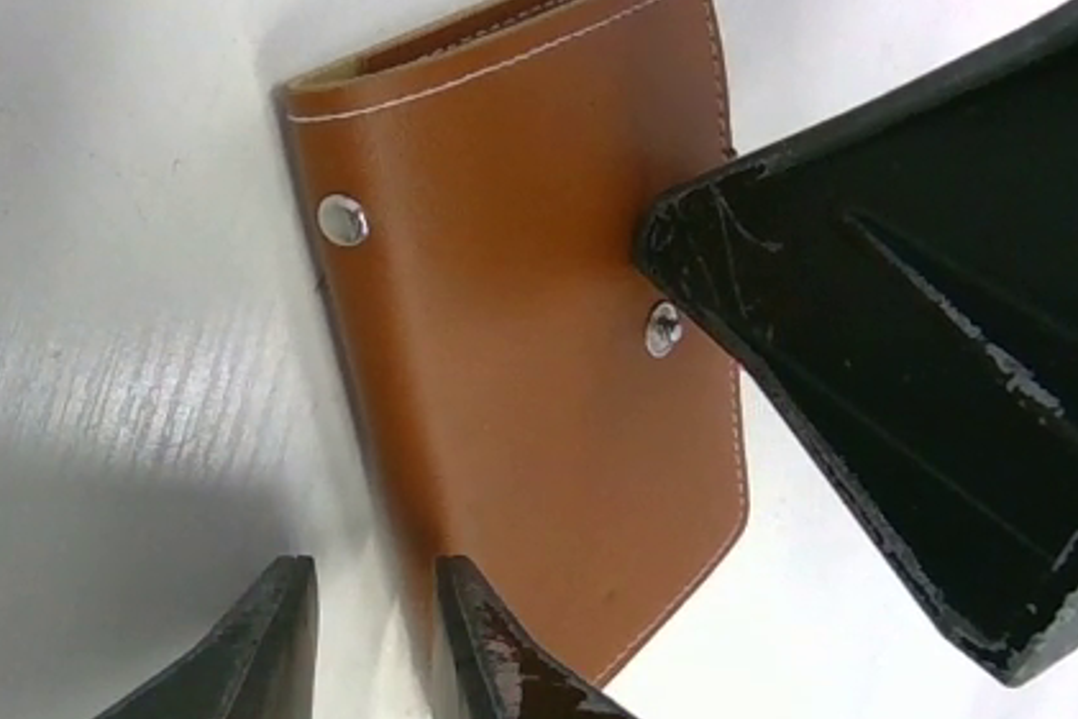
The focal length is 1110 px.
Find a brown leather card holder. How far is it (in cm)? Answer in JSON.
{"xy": [492, 139], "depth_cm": 14.0}
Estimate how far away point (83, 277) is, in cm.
12.2
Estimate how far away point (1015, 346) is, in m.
0.11
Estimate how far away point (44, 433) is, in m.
0.12
